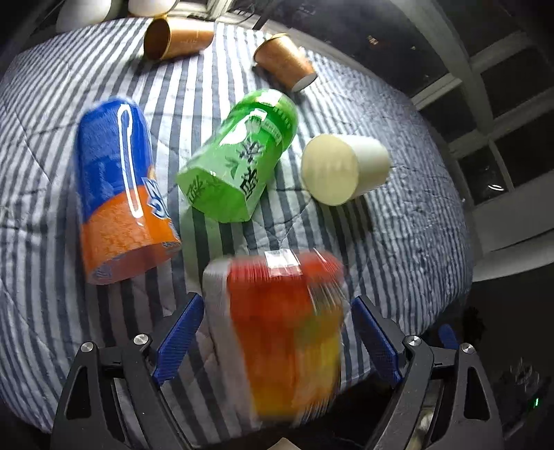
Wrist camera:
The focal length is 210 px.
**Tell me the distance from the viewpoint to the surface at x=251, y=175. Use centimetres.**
13.7 centimetres, roughly.

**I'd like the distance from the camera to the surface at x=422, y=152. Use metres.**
0.461 metres or so.

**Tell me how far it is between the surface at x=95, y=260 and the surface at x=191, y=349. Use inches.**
My estimate is 3.9 inches.

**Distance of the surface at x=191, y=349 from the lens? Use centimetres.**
I'd estimate 13.7 centimetres.

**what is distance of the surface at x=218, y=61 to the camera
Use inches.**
Depth: 9.2 inches.

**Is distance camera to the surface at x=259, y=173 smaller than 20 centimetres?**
yes

